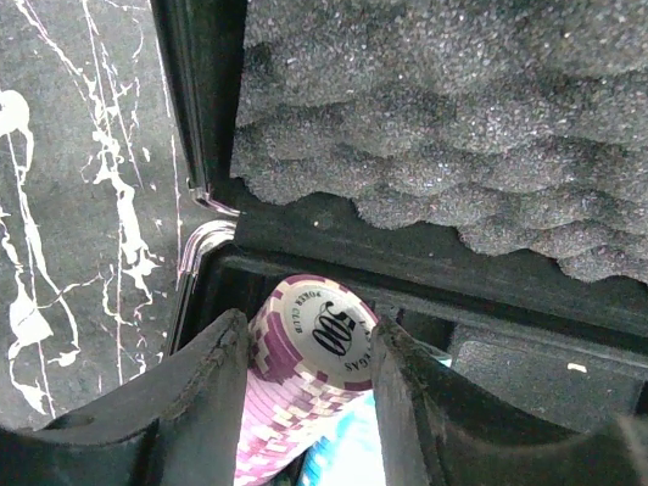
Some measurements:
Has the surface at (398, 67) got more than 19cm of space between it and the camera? Nope.
